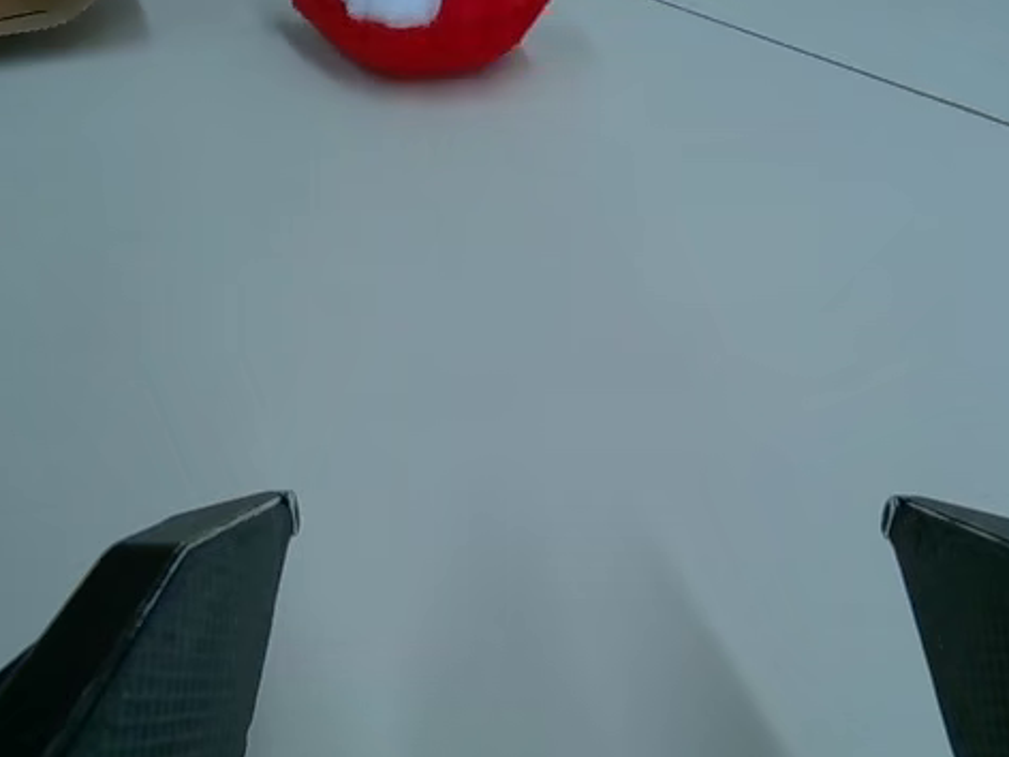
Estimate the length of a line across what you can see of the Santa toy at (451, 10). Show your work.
Real size ≈ 6.8 cm
Endpoints: (300, 10), (541, 10)
Size in pixels = 541 - 300 = 241 px
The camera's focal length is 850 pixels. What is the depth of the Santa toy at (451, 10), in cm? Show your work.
Depth = focal length × real size / size in pixels = 850 × 6.8 / 241 = 24.0 cm
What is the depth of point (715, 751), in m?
0.12
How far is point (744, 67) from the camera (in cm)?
27.9
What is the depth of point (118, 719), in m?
0.06
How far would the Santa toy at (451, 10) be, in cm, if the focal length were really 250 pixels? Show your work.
Depth = focal length × real size / size in pixels = 250 × 6.8 / 241 = 7.1 cm
